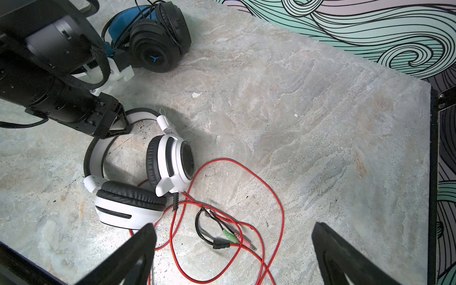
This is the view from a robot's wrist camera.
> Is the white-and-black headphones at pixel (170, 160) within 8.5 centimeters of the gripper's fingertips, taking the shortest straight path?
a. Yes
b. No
b. No
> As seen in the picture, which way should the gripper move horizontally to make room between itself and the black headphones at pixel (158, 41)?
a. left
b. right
b. right
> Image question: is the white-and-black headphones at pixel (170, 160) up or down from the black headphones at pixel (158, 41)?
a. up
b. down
b. down
